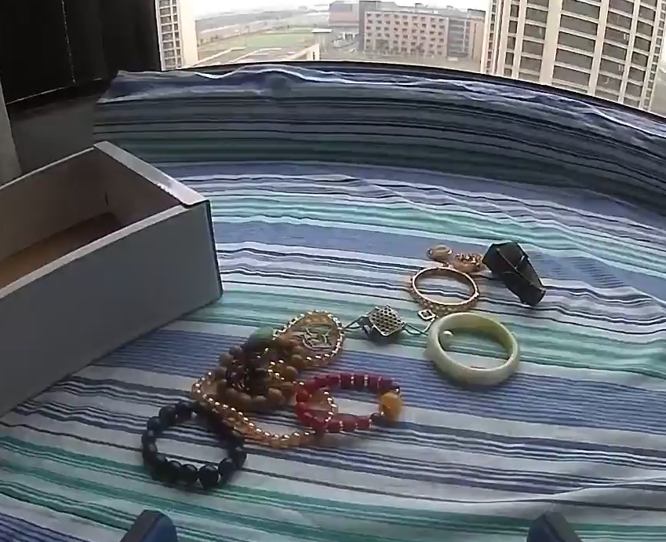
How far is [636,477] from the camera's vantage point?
269 millimetres

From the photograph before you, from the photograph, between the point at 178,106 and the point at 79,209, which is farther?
the point at 178,106

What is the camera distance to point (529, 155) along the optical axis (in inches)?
27.15

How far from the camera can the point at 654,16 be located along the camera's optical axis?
695 mm

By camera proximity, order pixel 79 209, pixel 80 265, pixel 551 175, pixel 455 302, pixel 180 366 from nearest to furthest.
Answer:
pixel 80 265, pixel 180 366, pixel 455 302, pixel 79 209, pixel 551 175

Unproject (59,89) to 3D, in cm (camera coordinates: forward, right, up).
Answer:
(91.8, -61.0, 44.5)

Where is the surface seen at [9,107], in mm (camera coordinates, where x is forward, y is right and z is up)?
(927, -765, 442)

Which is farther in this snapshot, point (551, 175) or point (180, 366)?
point (551, 175)

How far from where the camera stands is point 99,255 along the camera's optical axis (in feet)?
1.130

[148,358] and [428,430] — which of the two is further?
[148,358]

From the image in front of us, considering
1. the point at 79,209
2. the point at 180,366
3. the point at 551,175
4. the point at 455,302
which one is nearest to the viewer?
the point at 180,366

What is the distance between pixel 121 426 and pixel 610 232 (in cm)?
61.6

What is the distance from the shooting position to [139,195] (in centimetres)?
48.8

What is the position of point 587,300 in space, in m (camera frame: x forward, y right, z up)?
(0.446, 0.261, -0.020)

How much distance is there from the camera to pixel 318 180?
68.2cm

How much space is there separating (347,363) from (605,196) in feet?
1.813

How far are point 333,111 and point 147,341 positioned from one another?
0.477 m

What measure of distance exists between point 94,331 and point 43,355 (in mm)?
49

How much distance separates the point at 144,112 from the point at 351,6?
0.412 metres

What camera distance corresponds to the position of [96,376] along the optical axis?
0.361 m

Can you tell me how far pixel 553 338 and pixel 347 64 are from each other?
62.5cm

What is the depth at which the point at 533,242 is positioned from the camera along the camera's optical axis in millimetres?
541

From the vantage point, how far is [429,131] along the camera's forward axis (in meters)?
0.709
